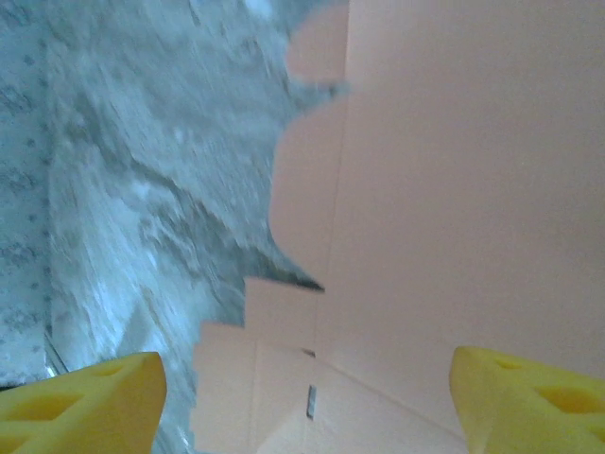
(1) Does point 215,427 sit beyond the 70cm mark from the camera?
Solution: no
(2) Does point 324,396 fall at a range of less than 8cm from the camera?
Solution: no
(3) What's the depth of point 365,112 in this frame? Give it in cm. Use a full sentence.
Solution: Point 365,112 sits 17.1cm from the camera.
